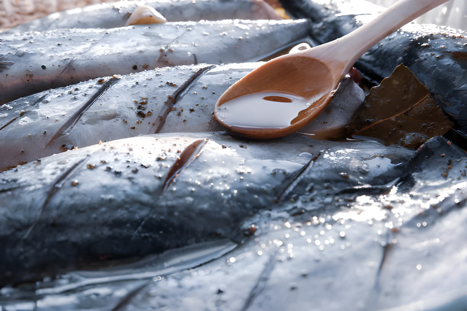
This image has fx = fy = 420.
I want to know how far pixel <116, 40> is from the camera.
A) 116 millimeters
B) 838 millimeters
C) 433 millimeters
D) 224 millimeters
D
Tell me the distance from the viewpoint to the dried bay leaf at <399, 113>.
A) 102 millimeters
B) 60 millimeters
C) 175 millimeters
C
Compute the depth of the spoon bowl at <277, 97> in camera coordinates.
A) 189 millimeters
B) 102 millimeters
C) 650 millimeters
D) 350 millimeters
A
